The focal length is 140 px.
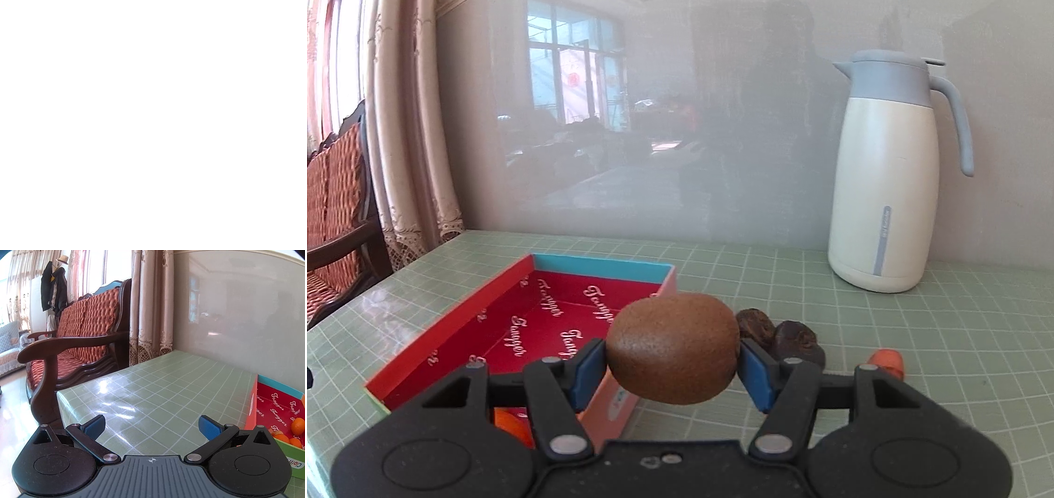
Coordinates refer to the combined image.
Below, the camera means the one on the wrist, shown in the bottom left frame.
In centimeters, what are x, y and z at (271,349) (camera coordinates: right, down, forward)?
(46.4, -12.6, 40.1)

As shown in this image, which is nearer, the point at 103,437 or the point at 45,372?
the point at 103,437

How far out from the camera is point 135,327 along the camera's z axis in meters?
0.624

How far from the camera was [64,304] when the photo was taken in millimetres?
1464

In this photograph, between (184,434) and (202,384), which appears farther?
(202,384)

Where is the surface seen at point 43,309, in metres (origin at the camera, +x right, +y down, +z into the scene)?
(-1.687, -1.125, 1.510)

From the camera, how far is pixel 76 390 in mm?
305

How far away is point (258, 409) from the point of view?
0.841 feet

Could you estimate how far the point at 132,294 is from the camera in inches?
22.23

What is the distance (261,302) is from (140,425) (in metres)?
0.597

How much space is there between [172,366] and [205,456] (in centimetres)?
41.5

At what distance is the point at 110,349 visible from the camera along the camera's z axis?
0.745 meters

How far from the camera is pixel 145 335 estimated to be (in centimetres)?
62.2

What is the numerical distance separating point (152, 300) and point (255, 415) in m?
0.598

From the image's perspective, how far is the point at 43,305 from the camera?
4.706 feet

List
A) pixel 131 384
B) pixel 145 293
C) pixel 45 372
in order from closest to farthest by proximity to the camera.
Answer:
pixel 131 384
pixel 45 372
pixel 145 293

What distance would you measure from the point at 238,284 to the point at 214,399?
49.4 cm
